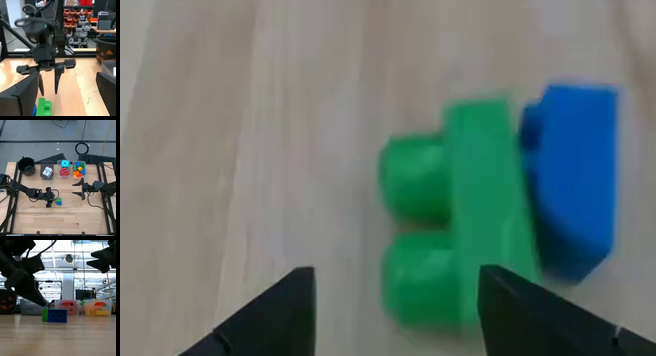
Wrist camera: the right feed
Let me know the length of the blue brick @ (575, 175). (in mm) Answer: approx. 55 mm
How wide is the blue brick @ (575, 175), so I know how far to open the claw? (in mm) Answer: approx. 22 mm
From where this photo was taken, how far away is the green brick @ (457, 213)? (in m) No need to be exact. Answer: approx. 0.13 m
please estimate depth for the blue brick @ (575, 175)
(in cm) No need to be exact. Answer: approx. 13 cm
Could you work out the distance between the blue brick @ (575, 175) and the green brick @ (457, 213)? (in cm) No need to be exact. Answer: approx. 3 cm
